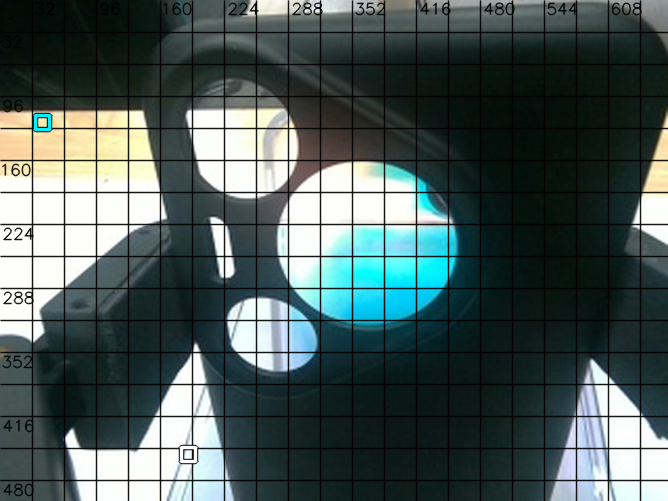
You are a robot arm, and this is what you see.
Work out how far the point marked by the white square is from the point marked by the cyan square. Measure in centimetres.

35.7

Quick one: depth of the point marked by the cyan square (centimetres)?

40.8

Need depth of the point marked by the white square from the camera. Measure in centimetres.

18.7

